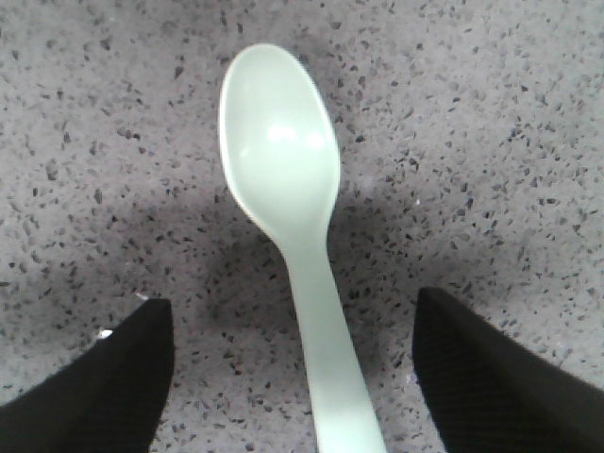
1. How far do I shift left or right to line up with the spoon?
left 0.3 cm
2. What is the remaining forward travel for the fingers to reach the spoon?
3.6 cm
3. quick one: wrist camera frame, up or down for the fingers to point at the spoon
up
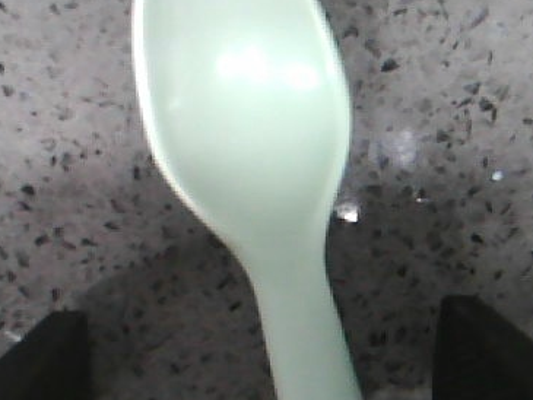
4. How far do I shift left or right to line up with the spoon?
left 0.2 cm
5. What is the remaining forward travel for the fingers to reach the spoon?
1.9 cm
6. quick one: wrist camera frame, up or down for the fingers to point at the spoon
up
